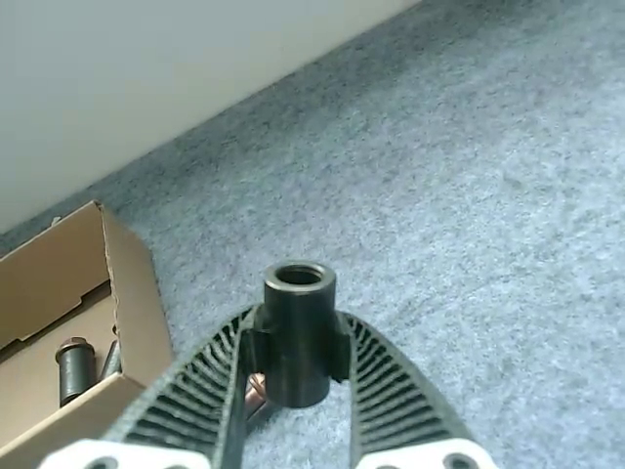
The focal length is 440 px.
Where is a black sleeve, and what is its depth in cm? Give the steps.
Location: (300, 366)
Edge pixels: (299, 262), (299, 407)
Apparent size = 407 - 262 = 145 px
Actual size ~ 3.7 cm
Depth = focal length * actual size / apparent size = 440 * 3.7 / 145 = 11.2 cm
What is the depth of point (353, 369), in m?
0.096
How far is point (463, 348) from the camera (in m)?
0.195
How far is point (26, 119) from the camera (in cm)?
39.2
